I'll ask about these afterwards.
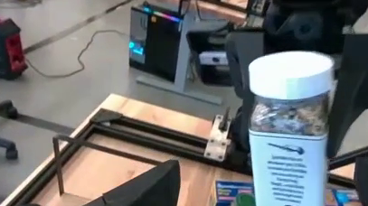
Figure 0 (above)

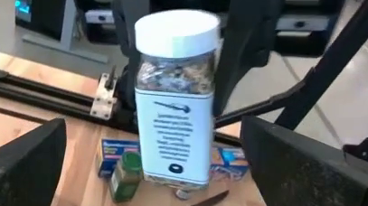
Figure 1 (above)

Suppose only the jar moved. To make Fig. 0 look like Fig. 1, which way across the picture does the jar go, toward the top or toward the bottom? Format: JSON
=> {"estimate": "toward the top"}
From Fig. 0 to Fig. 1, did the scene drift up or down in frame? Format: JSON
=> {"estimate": "up"}
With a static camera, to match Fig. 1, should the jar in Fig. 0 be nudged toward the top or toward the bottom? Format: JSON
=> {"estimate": "toward the top"}
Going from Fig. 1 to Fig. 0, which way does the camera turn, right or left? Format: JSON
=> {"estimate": "left"}
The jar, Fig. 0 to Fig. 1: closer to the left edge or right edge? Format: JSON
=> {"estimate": "left edge"}
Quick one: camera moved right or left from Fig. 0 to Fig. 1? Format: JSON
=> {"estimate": "right"}
